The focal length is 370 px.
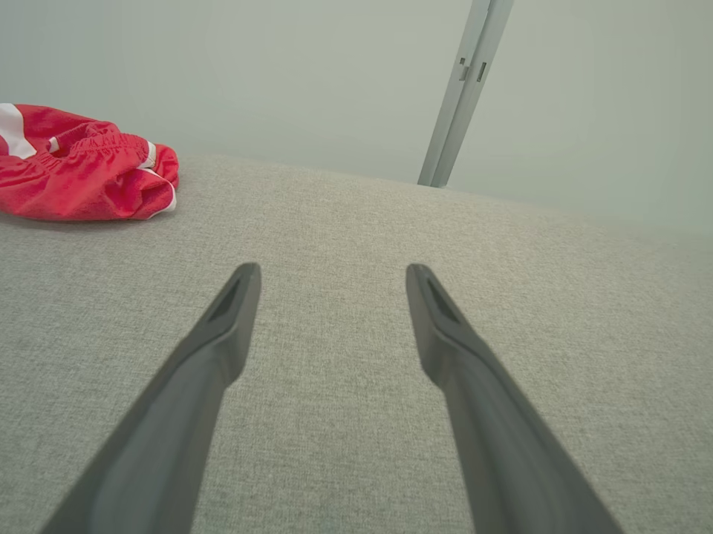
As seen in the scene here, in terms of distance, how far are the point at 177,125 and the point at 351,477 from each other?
2.467ft

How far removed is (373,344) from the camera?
0.235m

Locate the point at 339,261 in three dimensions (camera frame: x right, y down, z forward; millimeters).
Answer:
(-14, -5, 293)

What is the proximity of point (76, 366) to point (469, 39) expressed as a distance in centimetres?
76.9

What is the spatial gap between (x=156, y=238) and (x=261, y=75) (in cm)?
52.7

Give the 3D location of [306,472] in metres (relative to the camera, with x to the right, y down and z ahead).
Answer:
(-0.024, 0.098, 0.173)

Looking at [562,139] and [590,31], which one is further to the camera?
[562,139]

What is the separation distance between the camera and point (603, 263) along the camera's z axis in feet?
1.256

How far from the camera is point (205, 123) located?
2.319 feet

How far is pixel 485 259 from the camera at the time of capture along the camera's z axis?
0.339m

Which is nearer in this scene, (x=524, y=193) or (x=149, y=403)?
(x=149, y=403)

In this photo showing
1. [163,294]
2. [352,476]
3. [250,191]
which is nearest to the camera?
[352,476]

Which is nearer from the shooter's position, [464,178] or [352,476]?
[352,476]

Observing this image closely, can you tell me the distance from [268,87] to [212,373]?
0.728 metres

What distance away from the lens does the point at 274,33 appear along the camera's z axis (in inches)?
24.72

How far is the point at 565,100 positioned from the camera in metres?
0.754

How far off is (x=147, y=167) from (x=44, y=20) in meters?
0.577

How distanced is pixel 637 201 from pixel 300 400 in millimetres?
1017

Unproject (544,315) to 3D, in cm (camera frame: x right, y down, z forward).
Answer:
(14.3, 3.7, 29.1)

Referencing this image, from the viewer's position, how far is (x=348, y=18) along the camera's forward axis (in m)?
0.628

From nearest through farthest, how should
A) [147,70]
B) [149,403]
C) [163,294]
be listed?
[149,403], [163,294], [147,70]

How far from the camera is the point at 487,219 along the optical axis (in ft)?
1.374

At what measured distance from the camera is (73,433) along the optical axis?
0.159m
